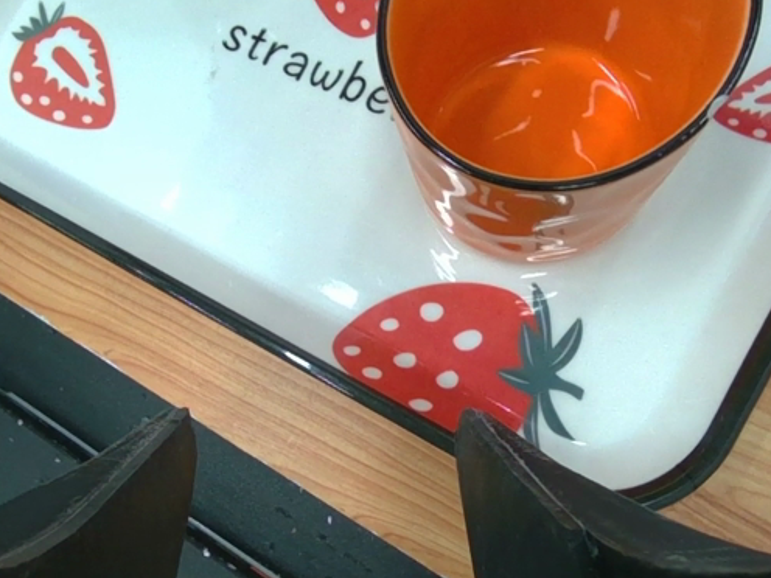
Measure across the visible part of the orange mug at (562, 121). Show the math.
Physical size ~ 6.9 cm
Opposite edges: (397, 121), (704, 121)
Size in the image = 704 - 397 = 307 px
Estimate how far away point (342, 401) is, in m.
0.250
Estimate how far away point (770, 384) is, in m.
0.220
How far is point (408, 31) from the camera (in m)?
0.183
